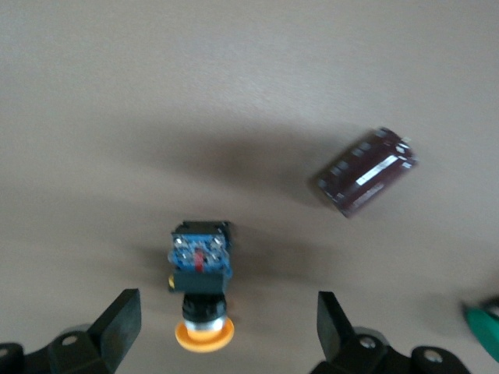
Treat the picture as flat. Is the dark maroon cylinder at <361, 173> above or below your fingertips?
The dark maroon cylinder at <361, 173> appears above the fingertips in the picture.
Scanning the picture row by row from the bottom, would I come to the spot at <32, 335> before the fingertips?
Yes.
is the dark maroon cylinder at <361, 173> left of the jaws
No.
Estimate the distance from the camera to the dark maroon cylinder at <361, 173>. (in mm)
The dark maroon cylinder at <361, 173> sits about 170 mm away.
